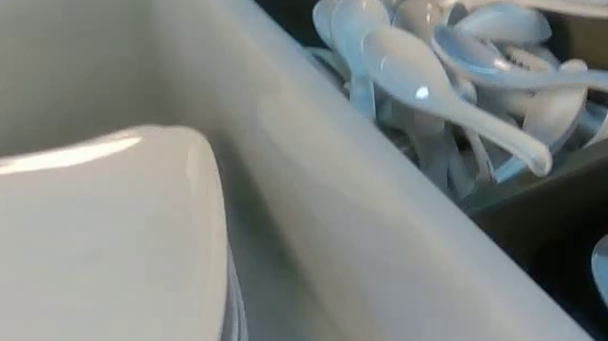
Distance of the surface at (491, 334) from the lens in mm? 388 mm.
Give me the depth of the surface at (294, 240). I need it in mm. 591 mm.
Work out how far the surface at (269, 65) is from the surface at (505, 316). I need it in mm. approx 221 mm
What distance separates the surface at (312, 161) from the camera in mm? Around 513 mm.
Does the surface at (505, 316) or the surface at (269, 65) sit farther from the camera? Farther: the surface at (269, 65)
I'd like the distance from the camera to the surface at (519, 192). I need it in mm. Maybe 519 mm.
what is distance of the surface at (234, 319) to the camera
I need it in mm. The camera is 527 mm from the surface at (234, 319).
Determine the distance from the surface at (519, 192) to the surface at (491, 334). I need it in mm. ~147 mm
